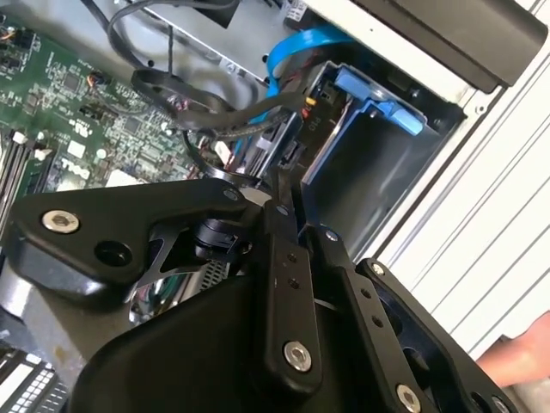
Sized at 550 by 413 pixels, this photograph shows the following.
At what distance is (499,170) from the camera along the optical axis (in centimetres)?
32.5

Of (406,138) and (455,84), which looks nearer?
(455,84)

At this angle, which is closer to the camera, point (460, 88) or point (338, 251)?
point (338, 251)

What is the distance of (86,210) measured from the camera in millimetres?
77

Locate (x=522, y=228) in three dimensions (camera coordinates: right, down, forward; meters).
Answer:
(0.254, 0.024, 0.345)

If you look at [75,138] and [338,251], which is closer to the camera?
[338,251]

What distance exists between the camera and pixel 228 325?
0.244 feet

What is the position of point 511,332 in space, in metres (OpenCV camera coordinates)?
(0.364, 0.195, 0.514)

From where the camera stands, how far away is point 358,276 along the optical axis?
0.334ft

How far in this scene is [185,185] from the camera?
0.105 metres

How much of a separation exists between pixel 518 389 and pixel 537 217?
1.665 feet

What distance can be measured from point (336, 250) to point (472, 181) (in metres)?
0.275

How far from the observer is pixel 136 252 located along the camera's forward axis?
0.243 feet

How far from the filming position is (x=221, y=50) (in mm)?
210

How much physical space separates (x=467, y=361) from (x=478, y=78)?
0.119 m

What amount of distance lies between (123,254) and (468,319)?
0.421m

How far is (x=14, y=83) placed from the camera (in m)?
0.292
